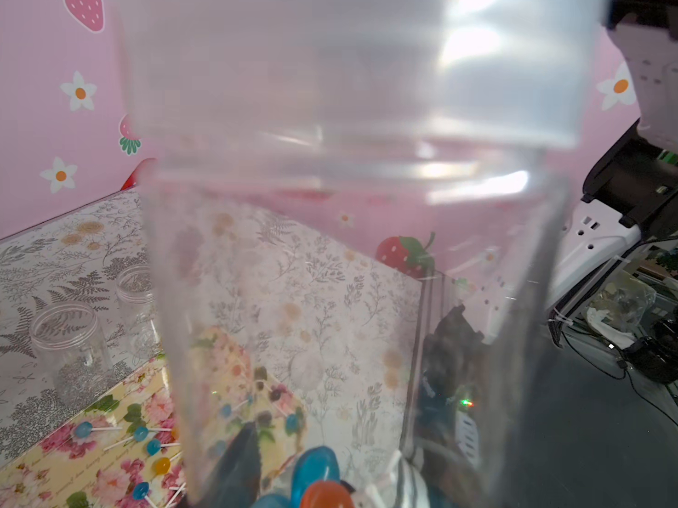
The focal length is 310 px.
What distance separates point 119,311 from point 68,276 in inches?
4.38

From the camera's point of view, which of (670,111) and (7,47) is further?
(7,47)

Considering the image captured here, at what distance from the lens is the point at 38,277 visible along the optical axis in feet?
1.596

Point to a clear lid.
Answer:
(344,59)

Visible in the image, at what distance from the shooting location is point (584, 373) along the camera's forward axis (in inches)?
23.46

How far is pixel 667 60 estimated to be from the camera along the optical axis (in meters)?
0.206

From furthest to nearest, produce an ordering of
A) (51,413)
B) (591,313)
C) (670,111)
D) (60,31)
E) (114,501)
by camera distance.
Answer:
1. (591,313)
2. (60,31)
3. (51,413)
4. (114,501)
5. (670,111)

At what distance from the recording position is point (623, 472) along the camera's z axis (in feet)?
1.507

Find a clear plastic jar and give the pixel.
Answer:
(354, 259)

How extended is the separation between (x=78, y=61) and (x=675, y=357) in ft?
4.070

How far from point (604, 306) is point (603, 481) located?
43.8 centimetres

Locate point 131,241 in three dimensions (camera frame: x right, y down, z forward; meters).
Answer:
(-0.389, -0.022, 0.588)

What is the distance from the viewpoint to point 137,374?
1.327ft

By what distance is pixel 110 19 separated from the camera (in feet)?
1.882

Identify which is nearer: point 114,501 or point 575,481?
point 114,501

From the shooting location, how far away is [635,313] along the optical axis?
731mm

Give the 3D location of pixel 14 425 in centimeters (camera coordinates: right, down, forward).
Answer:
(-35.5, 17.5, 34.0)

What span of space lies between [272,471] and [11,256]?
0.529 meters

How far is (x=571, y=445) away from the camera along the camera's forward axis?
0.473 meters
